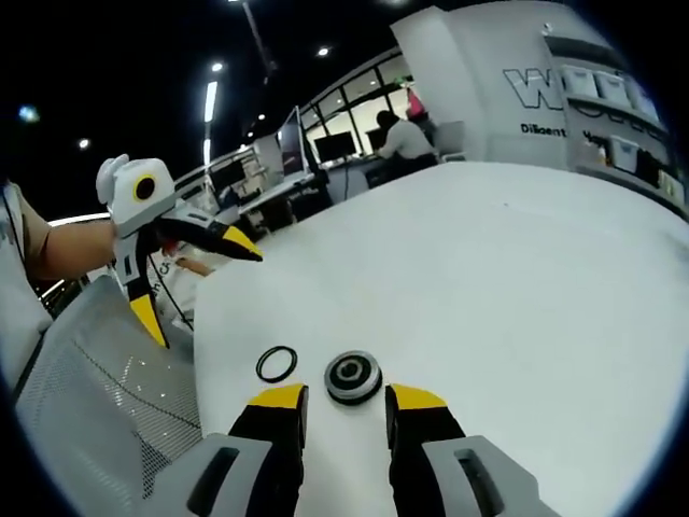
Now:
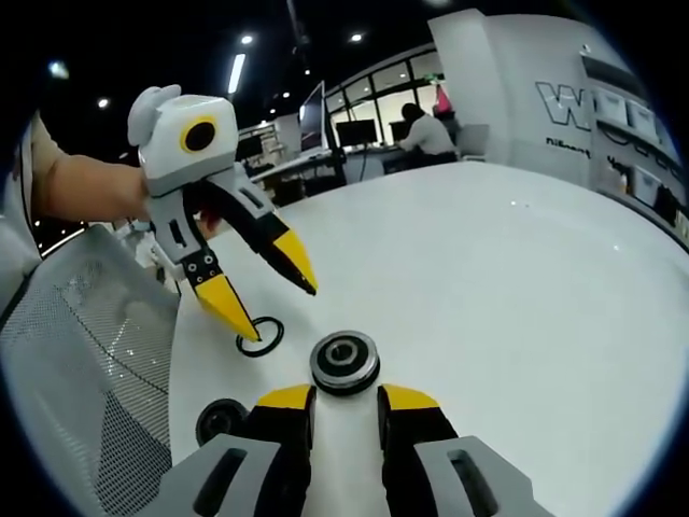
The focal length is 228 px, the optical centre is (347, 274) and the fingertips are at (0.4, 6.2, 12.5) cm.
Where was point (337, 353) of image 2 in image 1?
[346, 371]
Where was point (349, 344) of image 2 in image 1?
[354, 362]
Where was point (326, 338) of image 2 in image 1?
[336, 359]
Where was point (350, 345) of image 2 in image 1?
[355, 363]
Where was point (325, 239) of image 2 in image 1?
[318, 262]
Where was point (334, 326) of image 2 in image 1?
[340, 348]
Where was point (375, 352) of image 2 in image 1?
[376, 366]
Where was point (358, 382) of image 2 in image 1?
[365, 392]
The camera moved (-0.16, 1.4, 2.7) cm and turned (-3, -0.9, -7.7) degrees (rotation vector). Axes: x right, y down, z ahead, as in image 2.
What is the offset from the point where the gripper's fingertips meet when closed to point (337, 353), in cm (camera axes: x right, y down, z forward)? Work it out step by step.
In image 1: (346, 371)
Lens distortion: small
Corrected for the turn = (346, 371) rotated by (3, 0.9, 7.7) degrees = (338, 356)
Disparity in y = 356 - 353 = 3 px, too small to triangulate
Estimated depth ≈ 13.4 cm
Right of the camera ≈ -0.6 cm
Down from the camera ≈ 4.9 cm
From the fingertips = (right, down, depth) - fingertips = (-0.6, 4.9, 13.4) - (0.4, 6.2, 12.5) = (-1.0, -1.3, 0.9) cm
Between the fingers? maybe
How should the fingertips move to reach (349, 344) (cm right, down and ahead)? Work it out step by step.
In image 1: (354, 362)
Lens distortion: small
Corrected for the turn = (354, 362) rotated by (3, 0.9, 7.7) degrees = (347, 349)
Disparity in y = 349 - 344 = 5 px, too small to triangulate
Estimated depth ≈ 13.7 cm
Right of the camera = (x - centre x) × depth / focal length = (349 - 347) × 13.7 / 228 = 0.1 cm
Down from the camera = (y - centre y) × depth / focal length = (344 - 274) × 13.7 / 228 = 4.2 cm
From the fingertips = (right, down, depth) - fingertips = (0.1, 4.2, 13.7) - (0.4, 6.2, 12.5) = (-0.3, -2.0, 1.2) cm
Between the fingers? no
